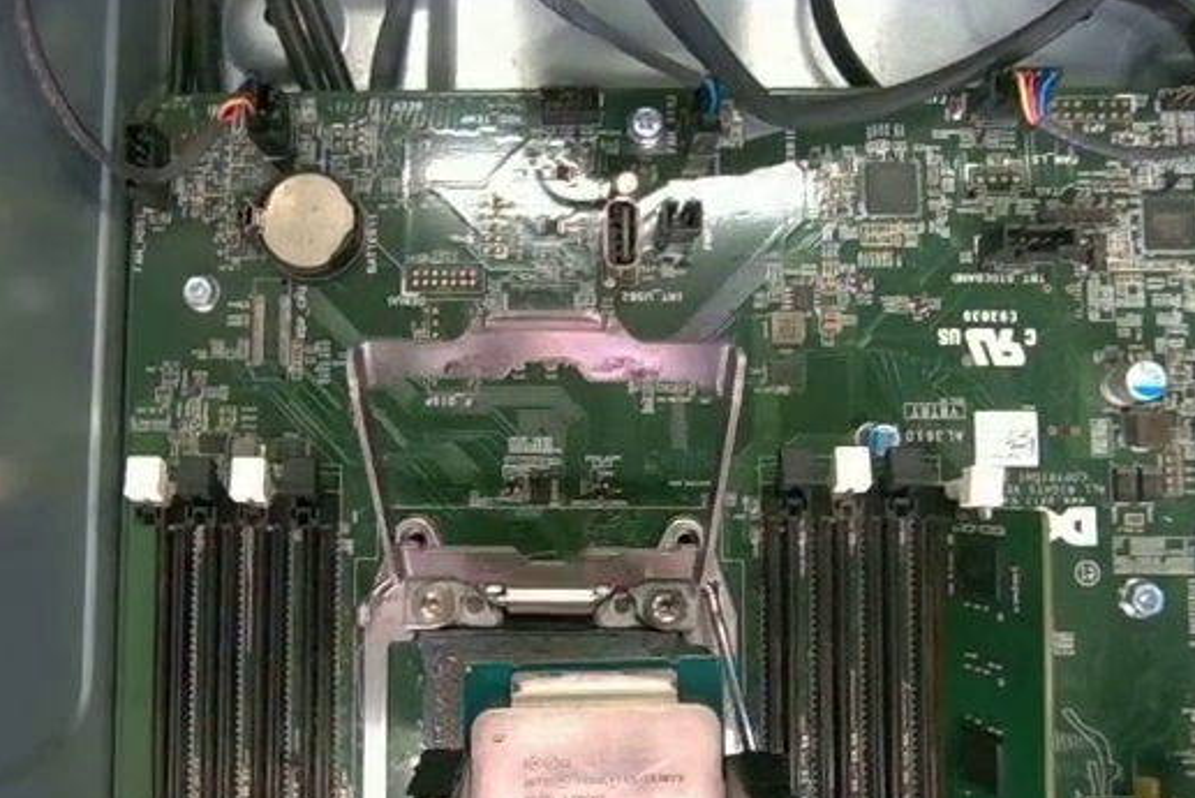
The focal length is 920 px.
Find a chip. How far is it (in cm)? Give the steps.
Pixel: (1168, 213)
Edge pixels: (1170, 193), (1170, 250)
Size in pixels = 250 - 193 = 57 px
True size ≈ 1.2 cm
Distance = focal length * true size / size in pixels = 920 * 1.2 / 57 = 19.4 cm
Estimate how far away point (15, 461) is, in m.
0.160
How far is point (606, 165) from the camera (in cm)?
19.5
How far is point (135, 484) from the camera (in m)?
0.175
